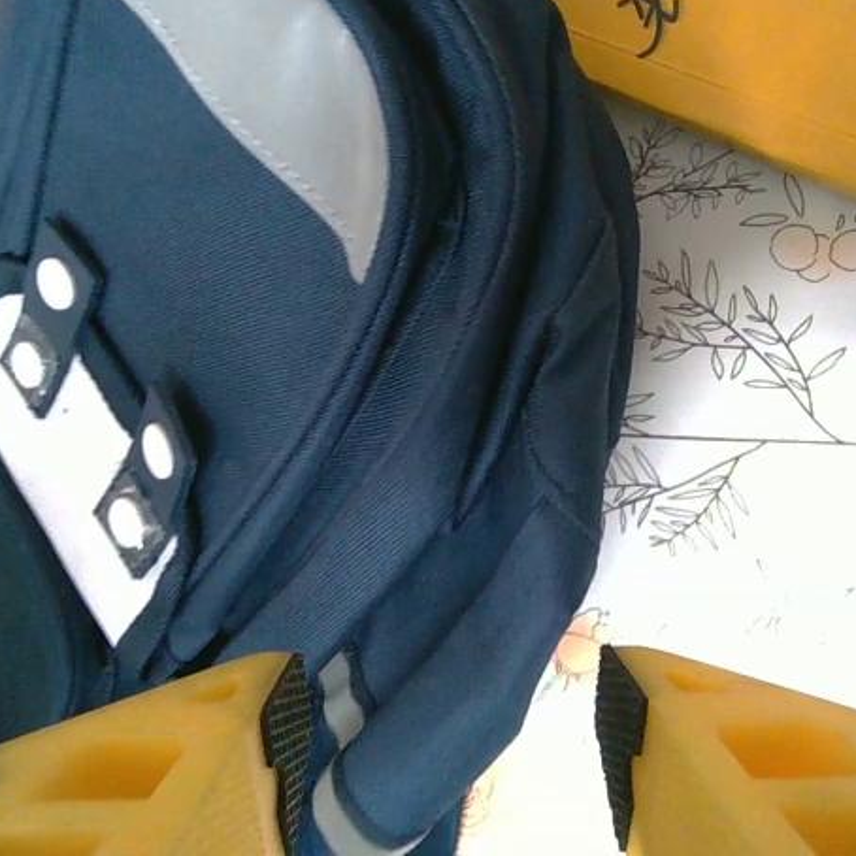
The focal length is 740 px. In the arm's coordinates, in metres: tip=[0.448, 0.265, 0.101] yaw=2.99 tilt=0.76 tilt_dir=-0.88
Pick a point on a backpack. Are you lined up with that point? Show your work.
Backpack: at (238, 251)
Spot straight below the gripper: (669, 571)
Gap right in the picture ≈ -0.068 m
Gap up in the picture ≈ 0.070 m
Picture right, in the arm's axes = (cos(yaw), sin(yaw)) = (cos(2.99), sin(2.99)) = (-0.989, 0.151)
Picture up, in the arm's axes = (-sin(yaw), cos(yaw)) = (-0.151, -0.989)
Move = gap right * picture right + gap up * picture up = -0.068 * (-0.989, 0.151) + 0.070 * (-0.151, -0.989) = (0.057, -0.079) m
Target = tip + move = (0.448, 0.265) + (0.057, -0.079) = (0.505, 0.186) m
Length of the move = sqrt(0.057^2 + (-0.079)^2) = 0.097 m
Lined up (within 0.02 m)? 0.097 >= 0.02, so no
